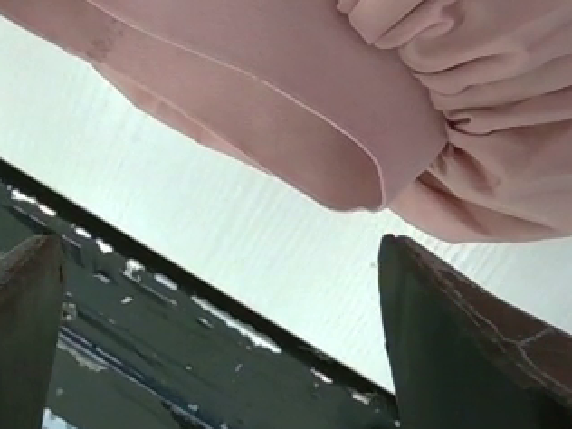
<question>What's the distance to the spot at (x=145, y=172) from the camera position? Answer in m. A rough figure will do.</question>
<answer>0.35</answer>
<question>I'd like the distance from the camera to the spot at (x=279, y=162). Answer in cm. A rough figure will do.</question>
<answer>28</answer>
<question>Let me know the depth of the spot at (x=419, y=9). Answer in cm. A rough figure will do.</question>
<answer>24</answer>
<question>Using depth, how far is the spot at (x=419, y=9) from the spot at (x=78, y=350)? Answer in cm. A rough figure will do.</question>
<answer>25</answer>
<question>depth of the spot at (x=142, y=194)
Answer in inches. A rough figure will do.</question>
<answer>14</answer>
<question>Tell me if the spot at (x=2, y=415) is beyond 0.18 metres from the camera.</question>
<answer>no</answer>
